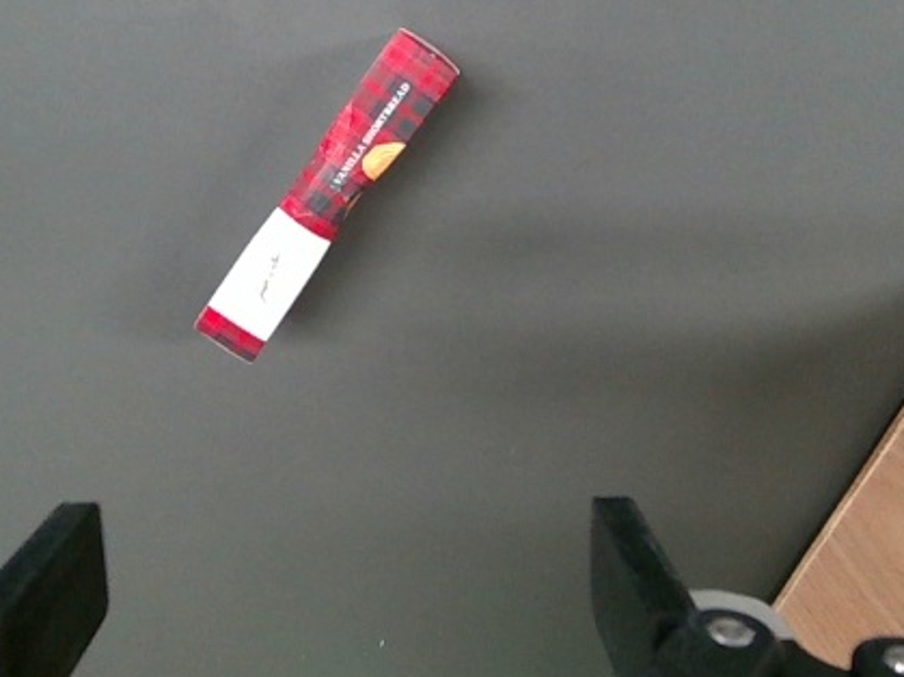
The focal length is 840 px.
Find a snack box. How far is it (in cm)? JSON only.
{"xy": [326, 190], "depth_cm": 47.4}
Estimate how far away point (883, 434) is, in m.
0.605
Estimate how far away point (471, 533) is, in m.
0.621
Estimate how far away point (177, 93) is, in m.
0.535
